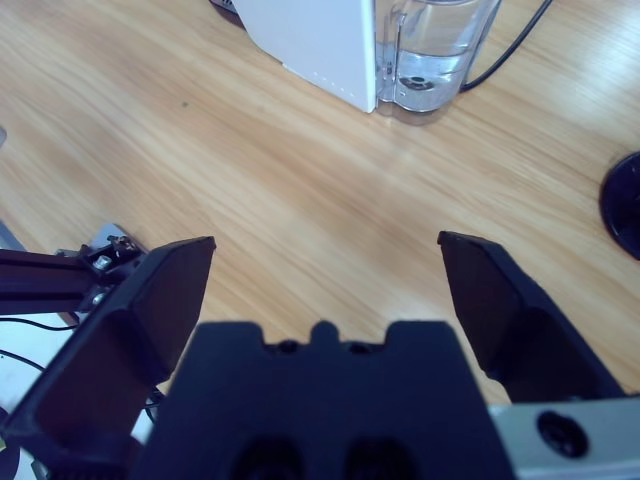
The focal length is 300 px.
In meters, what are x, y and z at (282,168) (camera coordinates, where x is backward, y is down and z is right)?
(-0.333, -0.095, -0.051)

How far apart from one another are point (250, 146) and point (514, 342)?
0.333 m

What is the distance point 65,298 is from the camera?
28.1cm

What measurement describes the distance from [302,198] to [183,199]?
0.474 ft

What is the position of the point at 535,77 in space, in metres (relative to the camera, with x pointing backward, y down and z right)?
(-0.296, -0.179, 0.211)

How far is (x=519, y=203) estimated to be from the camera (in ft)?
0.937

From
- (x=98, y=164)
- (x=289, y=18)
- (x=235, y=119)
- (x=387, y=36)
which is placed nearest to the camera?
(x=387, y=36)

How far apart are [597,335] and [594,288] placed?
4.2 centimetres

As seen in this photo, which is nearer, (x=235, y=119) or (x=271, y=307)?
(x=271, y=307)

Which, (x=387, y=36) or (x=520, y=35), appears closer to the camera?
(x=387, y=36)

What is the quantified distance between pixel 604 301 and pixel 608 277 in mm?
22

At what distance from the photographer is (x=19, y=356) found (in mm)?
361

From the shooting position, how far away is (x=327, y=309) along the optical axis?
11.98 inches

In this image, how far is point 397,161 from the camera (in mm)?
311

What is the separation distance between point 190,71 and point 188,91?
0.091 feet

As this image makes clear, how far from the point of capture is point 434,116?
0.301 meters

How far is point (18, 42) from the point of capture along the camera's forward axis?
44.0cm

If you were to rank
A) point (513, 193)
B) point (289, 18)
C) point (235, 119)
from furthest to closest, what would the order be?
1. point (235, 119)
2. point (513, 193)
3. point (289, 18)

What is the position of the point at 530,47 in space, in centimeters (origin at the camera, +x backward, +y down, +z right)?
(-30.0, -21.3, 21.0)

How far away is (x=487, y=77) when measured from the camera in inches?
12.00

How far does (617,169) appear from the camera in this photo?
266 millimetres

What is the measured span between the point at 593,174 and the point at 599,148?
0.089 ft

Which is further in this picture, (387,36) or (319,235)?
(319,235)
